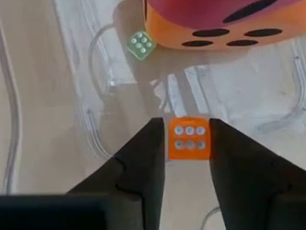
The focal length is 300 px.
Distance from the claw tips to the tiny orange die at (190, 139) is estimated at 1.1 centimeters.
